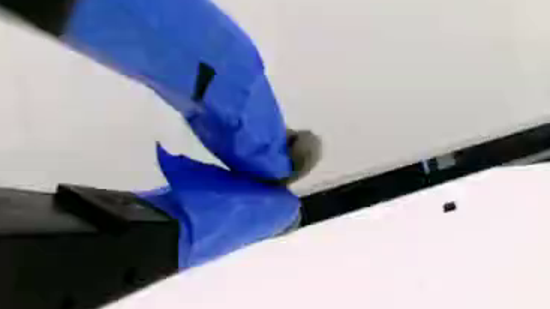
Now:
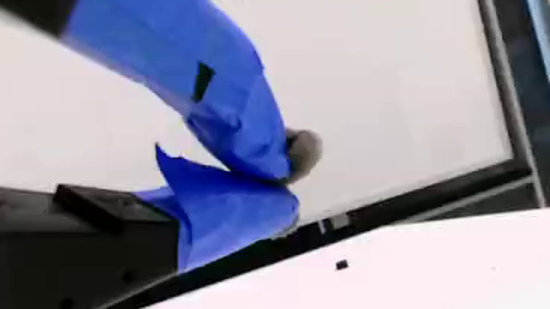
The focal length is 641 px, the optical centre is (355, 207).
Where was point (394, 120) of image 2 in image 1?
[509, 55]
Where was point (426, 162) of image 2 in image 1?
[542, 101]
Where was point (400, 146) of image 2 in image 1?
[515, 83]
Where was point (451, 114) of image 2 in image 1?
out of view
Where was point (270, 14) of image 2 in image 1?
out of view
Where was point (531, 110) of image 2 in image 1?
out of view
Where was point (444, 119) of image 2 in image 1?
out of view
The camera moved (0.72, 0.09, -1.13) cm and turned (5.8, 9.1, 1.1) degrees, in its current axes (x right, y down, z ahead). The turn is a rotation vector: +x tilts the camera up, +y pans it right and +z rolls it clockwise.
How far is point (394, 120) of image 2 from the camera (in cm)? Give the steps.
In image 1: (509, 55)
Lens distortion: too large to triangulate
Depth by eye ≈ 113.7 cm
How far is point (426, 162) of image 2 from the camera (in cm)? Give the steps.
In image 1: (542, 101)
Lens distortion: too large to triangulate
Depth by eye ≈ 116.8 cm
